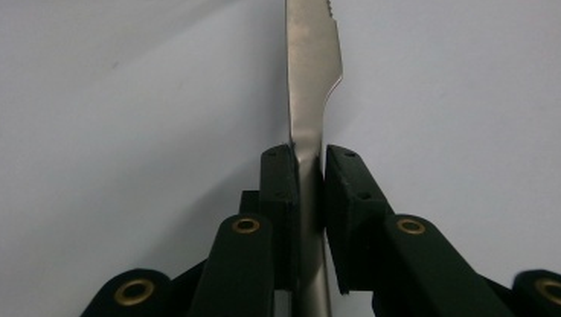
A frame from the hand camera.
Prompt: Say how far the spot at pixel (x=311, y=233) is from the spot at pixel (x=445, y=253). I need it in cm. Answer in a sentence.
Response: The direct distance between the spot at pixel (x=311, y=233) and the spot at pixel (x=445, y=253) works out to 3.8 centimeters.

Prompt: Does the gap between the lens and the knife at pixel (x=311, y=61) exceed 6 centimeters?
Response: yes

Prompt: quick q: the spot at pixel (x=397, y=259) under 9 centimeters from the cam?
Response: yes

